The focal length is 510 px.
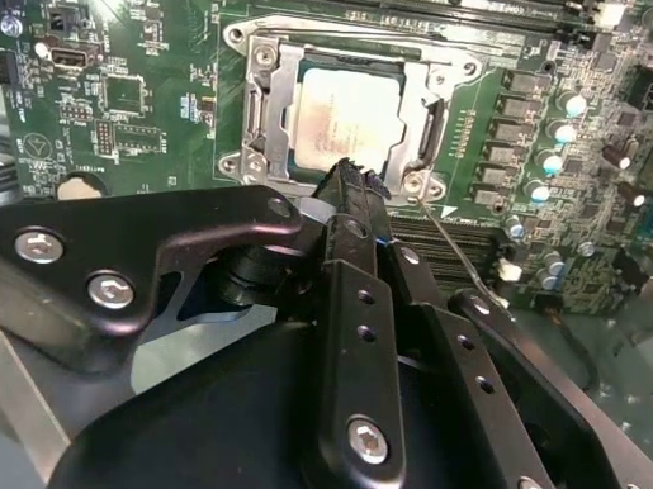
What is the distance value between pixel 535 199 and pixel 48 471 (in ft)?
0.692

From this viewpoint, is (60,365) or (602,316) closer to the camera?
(60,365)

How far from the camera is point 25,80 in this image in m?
0.200

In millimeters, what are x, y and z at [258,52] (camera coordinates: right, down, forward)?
(-26, -74, 189)

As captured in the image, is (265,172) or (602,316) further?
(602,316)

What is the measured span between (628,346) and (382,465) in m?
0.207

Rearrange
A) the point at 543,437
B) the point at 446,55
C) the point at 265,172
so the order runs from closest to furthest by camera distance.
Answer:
1. the point at 543,437
2. the point at 446,55
3. the point at 265,172

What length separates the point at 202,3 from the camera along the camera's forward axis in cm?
18.5

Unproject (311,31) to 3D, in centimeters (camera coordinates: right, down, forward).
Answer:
(-0.6, -7.9, 18.2)

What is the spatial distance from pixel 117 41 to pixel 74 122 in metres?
0.042

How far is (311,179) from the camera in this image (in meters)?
0.220

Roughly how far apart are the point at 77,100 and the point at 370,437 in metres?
0.197

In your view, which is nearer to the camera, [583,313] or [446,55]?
[446,55]

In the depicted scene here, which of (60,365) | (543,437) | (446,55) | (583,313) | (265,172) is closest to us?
(60,365)

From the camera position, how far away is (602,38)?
17.7 cm

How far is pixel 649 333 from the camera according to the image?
0.725ft

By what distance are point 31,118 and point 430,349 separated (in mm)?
199

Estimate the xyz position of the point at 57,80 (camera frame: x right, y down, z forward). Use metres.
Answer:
(-0.110, -0.067, 0.200)

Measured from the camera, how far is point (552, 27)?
18.9 cm

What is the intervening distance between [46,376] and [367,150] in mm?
165

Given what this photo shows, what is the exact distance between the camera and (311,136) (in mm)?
206

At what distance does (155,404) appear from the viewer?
63 millimetres

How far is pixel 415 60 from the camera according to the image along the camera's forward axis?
196 mm
